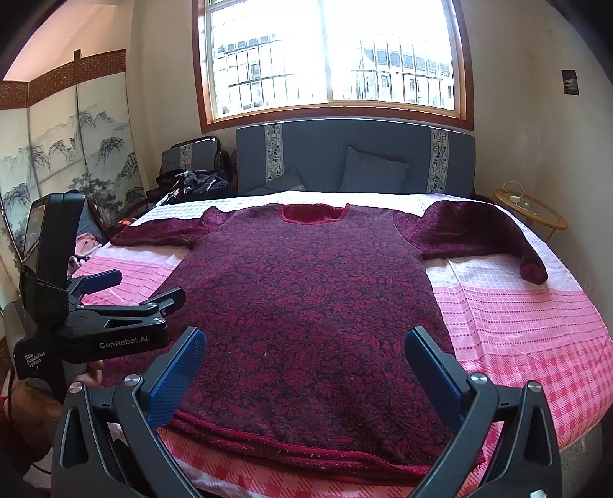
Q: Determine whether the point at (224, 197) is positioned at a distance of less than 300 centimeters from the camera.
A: yes
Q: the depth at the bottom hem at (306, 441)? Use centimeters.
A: 14.7 centimeters
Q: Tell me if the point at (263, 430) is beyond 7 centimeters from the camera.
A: yes
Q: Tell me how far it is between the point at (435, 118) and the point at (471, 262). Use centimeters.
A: 133.1 centimeters
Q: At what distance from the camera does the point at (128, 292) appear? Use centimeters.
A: 35.5 centimeters
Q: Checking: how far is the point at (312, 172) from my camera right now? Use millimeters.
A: 1346 millimeters
